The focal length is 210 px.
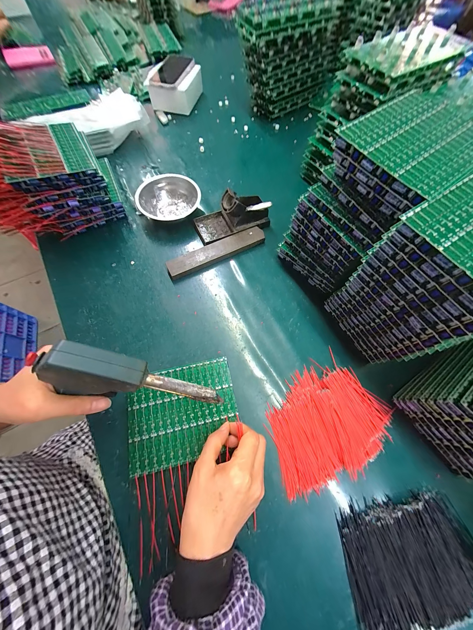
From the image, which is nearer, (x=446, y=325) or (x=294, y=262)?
(x=446, y=325)

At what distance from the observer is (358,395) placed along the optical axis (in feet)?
1.036

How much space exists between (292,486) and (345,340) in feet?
0.786

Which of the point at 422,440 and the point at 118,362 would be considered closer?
the point at 118,362

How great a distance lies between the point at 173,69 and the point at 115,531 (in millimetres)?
967

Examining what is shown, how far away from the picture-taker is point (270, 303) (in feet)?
1.241

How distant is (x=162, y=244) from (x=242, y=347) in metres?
0.267

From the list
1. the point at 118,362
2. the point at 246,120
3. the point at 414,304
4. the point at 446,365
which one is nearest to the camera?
the point at 118,362

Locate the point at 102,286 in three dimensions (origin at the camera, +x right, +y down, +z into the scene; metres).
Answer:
(-0.245, -0.052, 0.374)

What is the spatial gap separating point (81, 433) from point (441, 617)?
1.723 feet

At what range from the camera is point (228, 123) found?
0.577 metres

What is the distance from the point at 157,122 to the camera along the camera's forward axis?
567 millimetres

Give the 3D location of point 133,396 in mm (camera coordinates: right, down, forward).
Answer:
(-149, 118, 295)

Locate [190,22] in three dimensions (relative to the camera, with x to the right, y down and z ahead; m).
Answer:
(-0.192, -1.236, 0.866)

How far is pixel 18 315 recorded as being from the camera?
3.020 ft

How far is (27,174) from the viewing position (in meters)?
0.307

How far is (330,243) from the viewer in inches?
11.74

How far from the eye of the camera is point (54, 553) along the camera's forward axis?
0.177 metres

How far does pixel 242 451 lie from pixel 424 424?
0.260 m

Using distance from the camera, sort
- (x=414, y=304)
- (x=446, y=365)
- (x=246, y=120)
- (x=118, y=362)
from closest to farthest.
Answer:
1. (x=118, y=362)
2. (x=414, y=304)
3. (x=446, y=365)
4. (x=246, y=120)

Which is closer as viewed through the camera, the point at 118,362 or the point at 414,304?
the point at 118,362

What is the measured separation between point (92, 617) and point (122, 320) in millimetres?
313

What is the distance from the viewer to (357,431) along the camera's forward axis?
11.15 inches
